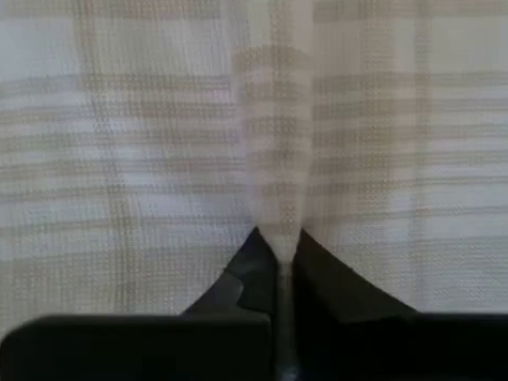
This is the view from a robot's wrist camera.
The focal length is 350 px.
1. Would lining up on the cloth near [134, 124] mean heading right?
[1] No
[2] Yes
[1]
